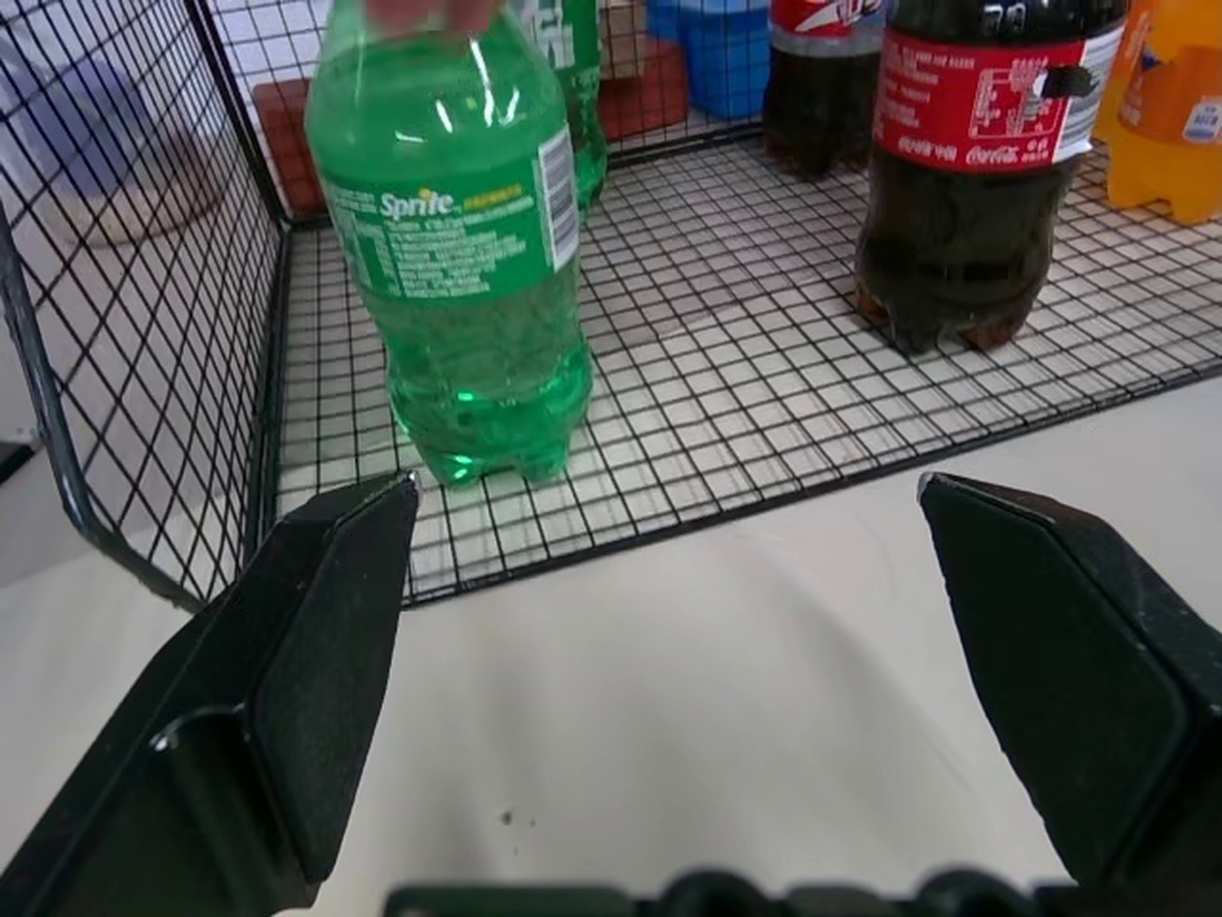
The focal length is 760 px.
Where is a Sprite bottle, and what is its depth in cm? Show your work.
Pixel: (459, 239)
Opposite edges: (343, 252), (578, 225)
Apparent size = √((578 − 343)² + (252 − 225)²) = 237 px
Real size ≈ 5.8 cm
Depth = focal length × real size ÷ apparent size = 760 × 5.8 ÷ 237 = 18.6 cm
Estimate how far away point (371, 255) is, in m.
0.176
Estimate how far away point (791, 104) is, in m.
0.351
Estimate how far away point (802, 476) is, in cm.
22.6
